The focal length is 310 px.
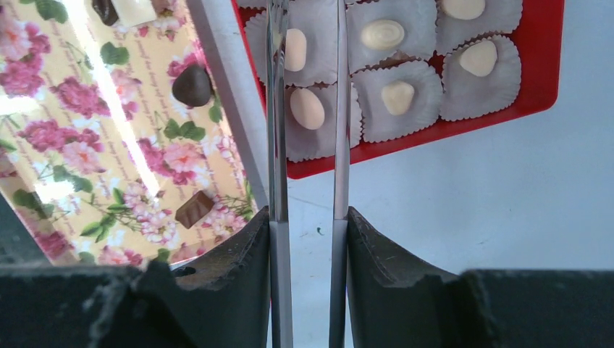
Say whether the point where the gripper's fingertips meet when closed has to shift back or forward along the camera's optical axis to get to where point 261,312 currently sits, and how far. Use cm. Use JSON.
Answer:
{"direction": "back", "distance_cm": 5.0}

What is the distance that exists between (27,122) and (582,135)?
573 millimetres

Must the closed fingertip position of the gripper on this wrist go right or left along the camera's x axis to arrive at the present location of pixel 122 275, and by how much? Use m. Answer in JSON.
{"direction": "left", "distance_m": 0.021}

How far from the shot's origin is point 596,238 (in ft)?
1.370

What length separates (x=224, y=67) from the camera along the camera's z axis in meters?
0.282

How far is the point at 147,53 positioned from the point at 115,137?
0.083 m

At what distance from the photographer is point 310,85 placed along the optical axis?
28.0cm

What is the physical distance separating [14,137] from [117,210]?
105 millimetres

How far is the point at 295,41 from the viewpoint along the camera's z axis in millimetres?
264

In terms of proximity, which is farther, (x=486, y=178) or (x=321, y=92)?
(x=486, y=178)

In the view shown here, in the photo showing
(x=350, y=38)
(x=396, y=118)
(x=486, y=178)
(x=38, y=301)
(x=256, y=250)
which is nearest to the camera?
(x=38, y=301)

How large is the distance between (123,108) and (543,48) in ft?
1.228

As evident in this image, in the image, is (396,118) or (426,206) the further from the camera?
(426,206)

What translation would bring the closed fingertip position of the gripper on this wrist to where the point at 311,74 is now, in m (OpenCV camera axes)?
(0.003, -0.106, 0.127)

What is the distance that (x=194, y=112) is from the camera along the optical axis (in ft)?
0.949

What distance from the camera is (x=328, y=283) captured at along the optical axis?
38.5 cm

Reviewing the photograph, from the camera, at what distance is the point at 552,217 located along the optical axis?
0.396m

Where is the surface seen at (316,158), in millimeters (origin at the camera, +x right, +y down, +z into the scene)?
(7, -16, 304)

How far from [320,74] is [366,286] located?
229 millimetres

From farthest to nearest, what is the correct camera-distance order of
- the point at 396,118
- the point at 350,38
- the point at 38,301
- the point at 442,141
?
the point at 442,141, the point at 396,118, the point at 350,38, the point at 38,301

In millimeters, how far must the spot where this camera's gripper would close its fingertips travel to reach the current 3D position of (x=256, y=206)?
176

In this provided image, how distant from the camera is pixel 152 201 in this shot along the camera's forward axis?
1.029ft

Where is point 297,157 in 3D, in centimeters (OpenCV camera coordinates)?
(-1.1, -1.6, 30.3)

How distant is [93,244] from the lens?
323 mm

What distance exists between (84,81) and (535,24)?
397 mm

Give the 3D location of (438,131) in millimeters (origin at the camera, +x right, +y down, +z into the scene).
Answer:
(124, -41, 299)

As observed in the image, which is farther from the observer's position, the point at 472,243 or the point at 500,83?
the point at 472,243
